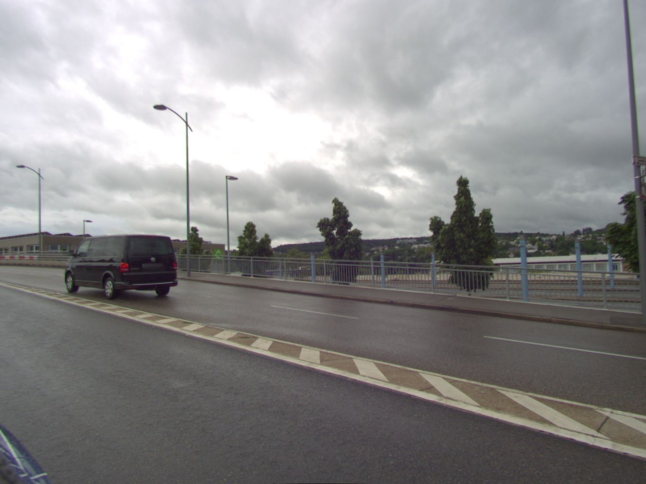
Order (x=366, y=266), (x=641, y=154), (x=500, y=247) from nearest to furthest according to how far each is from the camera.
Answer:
(x=641, y=154), (x=500, y=247), (x=366, y=266)

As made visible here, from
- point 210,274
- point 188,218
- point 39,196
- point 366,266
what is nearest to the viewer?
point 366,266

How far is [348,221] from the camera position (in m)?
18.0

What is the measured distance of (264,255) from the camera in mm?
22304

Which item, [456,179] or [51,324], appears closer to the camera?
[51,324]

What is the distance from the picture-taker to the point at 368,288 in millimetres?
15250

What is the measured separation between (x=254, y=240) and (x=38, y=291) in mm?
9982

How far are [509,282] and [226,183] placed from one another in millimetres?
17648

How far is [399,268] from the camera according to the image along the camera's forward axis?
1480cm

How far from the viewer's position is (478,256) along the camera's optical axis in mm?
14016

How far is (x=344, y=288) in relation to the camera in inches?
610

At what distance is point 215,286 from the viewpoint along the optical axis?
57.0 feet

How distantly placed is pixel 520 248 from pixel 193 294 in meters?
19.7

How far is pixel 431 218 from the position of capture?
49.4 ft

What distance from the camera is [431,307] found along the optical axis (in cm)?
1157

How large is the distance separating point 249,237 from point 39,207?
86.7 feet

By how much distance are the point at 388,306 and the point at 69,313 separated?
8161mm

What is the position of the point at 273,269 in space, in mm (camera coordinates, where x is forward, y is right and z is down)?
(19266, -2336, 1275)

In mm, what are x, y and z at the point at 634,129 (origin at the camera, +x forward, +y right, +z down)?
(9091, 7065, -2476)

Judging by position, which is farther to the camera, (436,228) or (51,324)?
(436,228)

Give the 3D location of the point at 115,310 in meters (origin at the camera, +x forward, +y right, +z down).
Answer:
(9.54, -4.89, 1.57)

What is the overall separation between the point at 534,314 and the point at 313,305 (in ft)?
19.3

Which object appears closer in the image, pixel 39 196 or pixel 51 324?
pixel 51 324
